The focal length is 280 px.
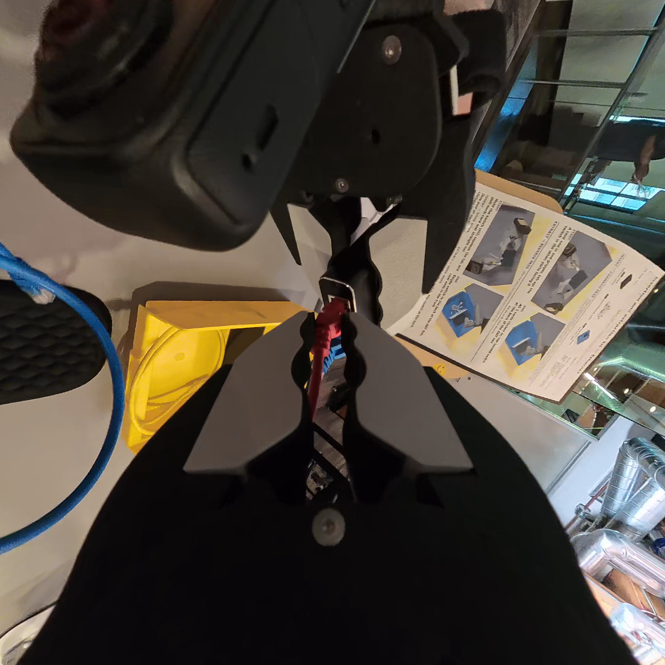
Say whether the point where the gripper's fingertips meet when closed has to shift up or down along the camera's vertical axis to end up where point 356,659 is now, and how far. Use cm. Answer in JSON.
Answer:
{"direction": "down", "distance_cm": 5.0}

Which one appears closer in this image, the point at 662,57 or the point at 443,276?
the point at 443,276

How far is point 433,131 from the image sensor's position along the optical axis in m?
0.085

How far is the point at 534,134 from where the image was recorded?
3.808m

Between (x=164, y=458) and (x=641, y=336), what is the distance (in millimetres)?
6956

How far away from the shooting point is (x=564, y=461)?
10.977 feet

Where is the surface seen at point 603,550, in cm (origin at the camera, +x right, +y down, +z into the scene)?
(223.9, 180.6, 230.8)

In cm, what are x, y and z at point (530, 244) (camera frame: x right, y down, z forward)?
(32.1, -14.3, 45.3)

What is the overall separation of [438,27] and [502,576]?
0.399ft

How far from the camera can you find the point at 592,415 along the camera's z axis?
10.828 feet

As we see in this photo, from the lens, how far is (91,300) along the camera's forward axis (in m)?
0.296

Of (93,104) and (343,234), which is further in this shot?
(343,234)

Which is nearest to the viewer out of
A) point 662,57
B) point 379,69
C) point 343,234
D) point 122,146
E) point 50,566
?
point 122,146

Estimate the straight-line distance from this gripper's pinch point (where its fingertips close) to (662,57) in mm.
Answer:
5141

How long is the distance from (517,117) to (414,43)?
4343 mm

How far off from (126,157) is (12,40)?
0.311m

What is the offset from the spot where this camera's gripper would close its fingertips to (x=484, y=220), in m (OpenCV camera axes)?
(0.254, -0.180, 0.318)

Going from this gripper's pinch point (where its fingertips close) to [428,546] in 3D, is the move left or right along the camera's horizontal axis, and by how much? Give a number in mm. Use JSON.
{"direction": "right", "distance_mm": 18}

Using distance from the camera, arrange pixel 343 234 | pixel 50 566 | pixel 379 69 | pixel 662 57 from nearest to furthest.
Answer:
pixel 379 69 < pixel 343 234 < pixel 50 566 < pixel 662 57

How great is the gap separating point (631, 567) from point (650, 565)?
189 millimetres

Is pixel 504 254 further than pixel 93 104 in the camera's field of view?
Yes

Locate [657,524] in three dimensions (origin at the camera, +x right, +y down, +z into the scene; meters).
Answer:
(3.068, 1.807, 2.630)

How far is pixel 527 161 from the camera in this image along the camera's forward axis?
3922mm

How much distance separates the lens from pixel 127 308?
1.107 ft

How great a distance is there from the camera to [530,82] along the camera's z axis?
2.841 meters

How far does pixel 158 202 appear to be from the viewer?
1.65 inches

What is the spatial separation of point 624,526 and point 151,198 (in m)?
4.035
